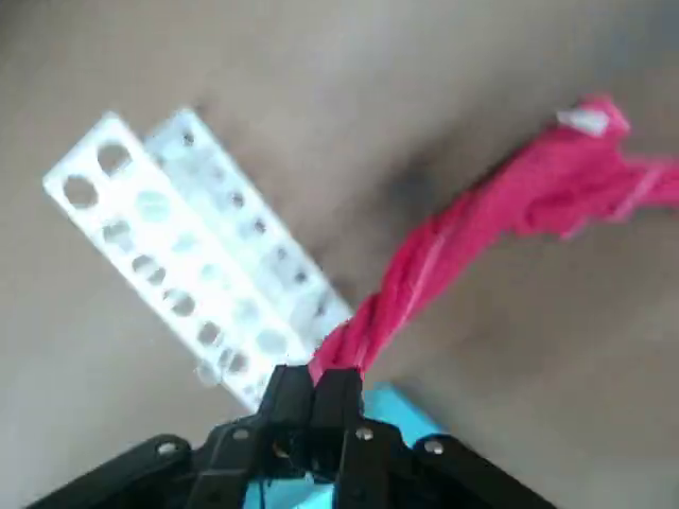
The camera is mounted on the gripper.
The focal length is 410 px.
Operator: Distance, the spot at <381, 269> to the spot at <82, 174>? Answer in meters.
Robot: about 0.264 meters
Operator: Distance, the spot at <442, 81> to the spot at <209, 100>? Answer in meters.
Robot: about 0.172 meters
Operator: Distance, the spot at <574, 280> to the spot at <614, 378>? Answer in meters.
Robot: about 0.109 meters
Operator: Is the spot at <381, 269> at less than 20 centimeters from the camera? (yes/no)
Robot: no
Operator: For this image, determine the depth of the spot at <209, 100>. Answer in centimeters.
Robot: about 30.7 centimeters
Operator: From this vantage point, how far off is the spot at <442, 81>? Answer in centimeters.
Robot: about 28.5 centimeters
